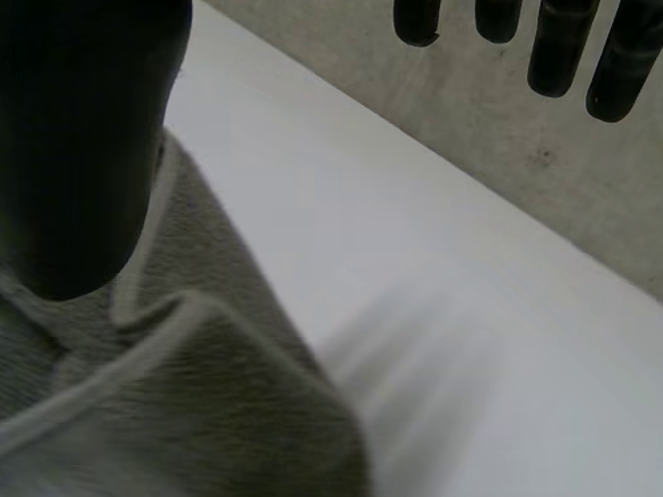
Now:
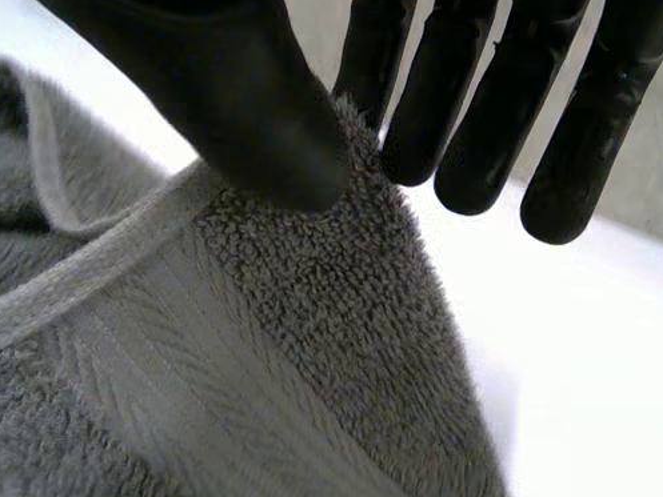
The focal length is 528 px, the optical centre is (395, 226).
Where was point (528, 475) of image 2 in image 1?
out of view
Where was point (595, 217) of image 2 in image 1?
[599, 266]
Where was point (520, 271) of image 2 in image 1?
[504, 312]
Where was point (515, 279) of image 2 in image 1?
[495, 320]
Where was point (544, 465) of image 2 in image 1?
out of view
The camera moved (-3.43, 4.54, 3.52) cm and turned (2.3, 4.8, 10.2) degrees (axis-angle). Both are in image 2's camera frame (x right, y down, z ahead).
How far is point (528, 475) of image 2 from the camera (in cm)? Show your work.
In image 1: out of view, so can't triangulate
Depth ≈ 28.0 cm
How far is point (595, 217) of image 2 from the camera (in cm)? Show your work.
In image 1: (599, 266)
Lens distortion: small
Corrected for the turn = (599, 266) rotated by (-2.3, -4.8, -10.2) degrees = (556, 254)
Parallax in x = 556 − 595 = -39 px
Pixels from centre = 556 − 395 = 161 px
Depth = (focal length × move right − pixels from centre × move ahead) ÷ parallax = (528 × (-3.43) − 161 × 3.52) ÷ (-39) = (-1811.04 − 566.72) ÷ (-39) = -2377.76 ÷ (-39) = 61.0 cm
